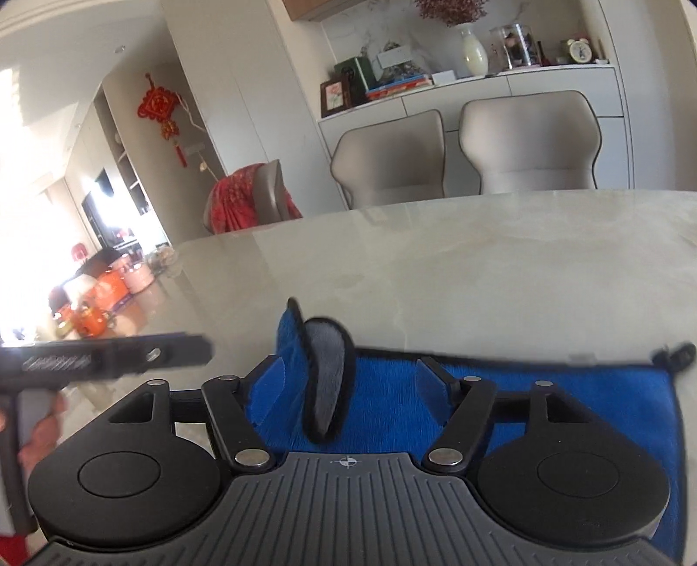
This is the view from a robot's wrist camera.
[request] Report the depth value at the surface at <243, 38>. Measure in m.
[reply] 1.060 metres
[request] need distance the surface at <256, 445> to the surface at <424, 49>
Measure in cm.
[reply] 153.6 centimetres
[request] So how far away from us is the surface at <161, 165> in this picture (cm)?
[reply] 245.1 centimetres
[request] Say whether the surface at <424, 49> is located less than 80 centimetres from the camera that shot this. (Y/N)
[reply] N
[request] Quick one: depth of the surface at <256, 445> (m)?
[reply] 0.061 metres
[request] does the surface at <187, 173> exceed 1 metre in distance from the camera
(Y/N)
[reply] Y
